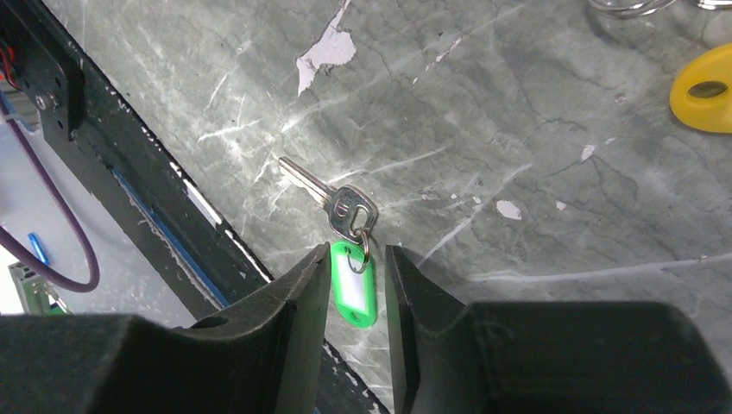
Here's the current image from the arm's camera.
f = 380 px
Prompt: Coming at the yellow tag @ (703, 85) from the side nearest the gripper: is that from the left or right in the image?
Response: left

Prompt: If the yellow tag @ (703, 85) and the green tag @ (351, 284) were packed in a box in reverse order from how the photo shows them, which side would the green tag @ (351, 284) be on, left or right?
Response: right

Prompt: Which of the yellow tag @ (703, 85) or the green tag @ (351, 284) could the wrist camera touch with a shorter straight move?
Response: the yellow tag

